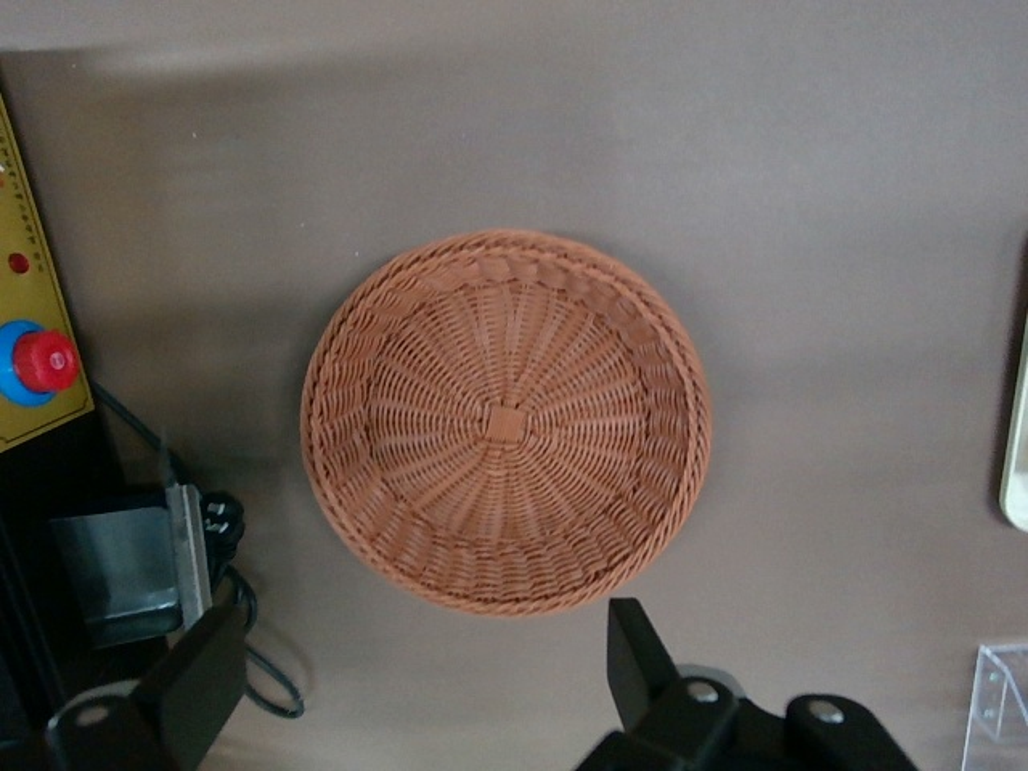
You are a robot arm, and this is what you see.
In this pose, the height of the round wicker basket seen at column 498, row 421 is 0.056 meters.
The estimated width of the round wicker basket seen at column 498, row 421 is 0.289 meters.
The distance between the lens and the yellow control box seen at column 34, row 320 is 0.436 meters.
